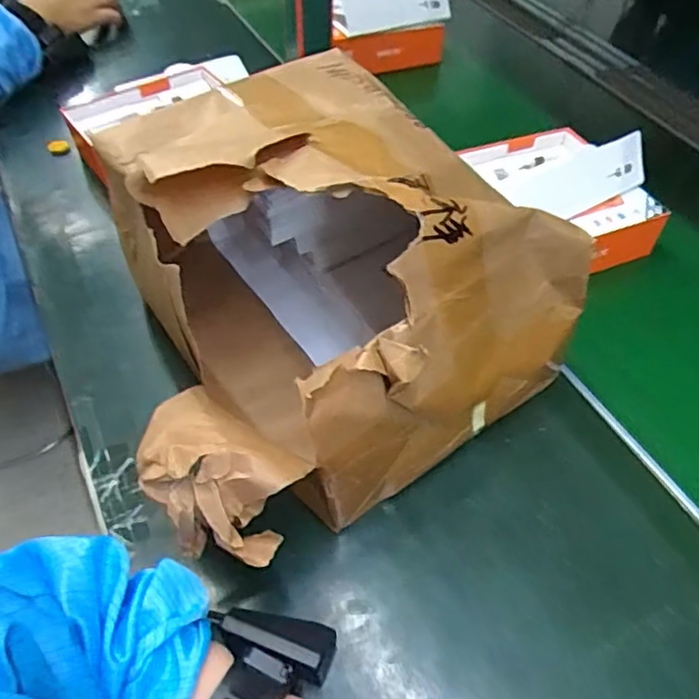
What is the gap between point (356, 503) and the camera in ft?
1.420

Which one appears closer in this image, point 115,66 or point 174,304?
point 174,304

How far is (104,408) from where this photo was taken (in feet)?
1.680

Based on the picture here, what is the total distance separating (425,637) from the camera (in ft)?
1.357

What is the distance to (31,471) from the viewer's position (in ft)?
4.106

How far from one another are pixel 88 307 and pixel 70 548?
0.285 meters

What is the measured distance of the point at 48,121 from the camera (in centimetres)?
74.9

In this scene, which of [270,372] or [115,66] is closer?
[270,372]

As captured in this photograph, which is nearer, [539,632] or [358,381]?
[358,381]

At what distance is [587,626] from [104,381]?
0.418m

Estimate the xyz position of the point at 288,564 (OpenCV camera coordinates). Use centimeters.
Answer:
(-4.4, 15.7, 44.4)

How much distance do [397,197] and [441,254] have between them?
0.144ft

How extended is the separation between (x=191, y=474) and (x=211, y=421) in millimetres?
49

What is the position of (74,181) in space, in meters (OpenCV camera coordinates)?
(-0.307, -0.187, 0.714)

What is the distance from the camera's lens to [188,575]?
37.0 centimetres

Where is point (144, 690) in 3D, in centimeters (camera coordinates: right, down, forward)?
(-10.6, 17.7, 31.8)

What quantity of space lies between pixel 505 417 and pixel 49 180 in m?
0.565

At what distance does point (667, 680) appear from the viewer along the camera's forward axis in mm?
379

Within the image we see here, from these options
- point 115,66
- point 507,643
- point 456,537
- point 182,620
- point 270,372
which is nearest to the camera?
point 182,620

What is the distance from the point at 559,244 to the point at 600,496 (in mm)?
198

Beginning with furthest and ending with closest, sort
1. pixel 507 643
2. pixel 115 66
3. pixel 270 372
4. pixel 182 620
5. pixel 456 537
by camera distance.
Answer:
pixel 115 66, pixel 270 372, pixel 456 537, pixel 507 643, pixel 182 620

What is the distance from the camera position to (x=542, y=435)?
497mm

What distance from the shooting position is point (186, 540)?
382 millimetres
